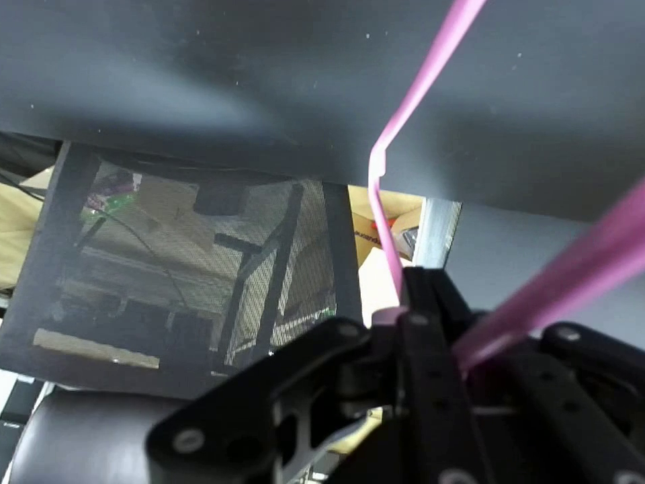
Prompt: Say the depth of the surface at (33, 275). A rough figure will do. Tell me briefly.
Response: From the lens, the surface at (33, 275) is about 74 cm away.

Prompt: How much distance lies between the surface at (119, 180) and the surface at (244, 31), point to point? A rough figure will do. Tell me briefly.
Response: As the crow flies, the surface at (119, 180) to the surface at (244, 31) is 43 cm.

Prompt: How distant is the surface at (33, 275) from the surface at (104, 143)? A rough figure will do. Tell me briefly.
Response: A string stretched from the surface at (104, 143) to the surface at (33, 275) would measure 27 cm.

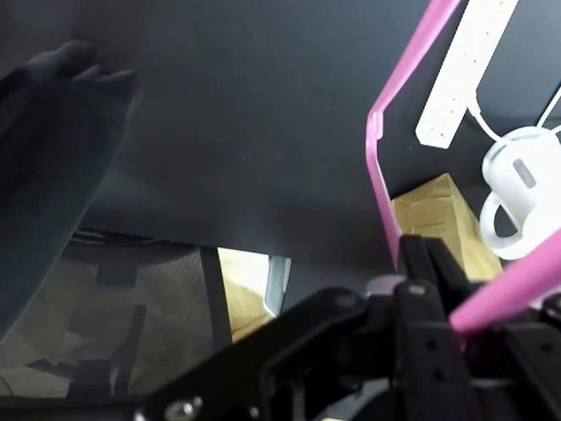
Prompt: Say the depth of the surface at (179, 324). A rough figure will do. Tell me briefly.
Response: From the lens, the surface at (179, 324) is about 104 cm away.

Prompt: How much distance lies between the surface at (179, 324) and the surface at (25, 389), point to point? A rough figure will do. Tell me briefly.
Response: As the crow flies, the surface at (179, 324) to the surface at (25, 389) is 28 cm.

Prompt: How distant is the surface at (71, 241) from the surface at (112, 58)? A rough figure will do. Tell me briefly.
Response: A string stretched from the surface at (112, 58) to the surface at (71, 241) would measure 48 cm.

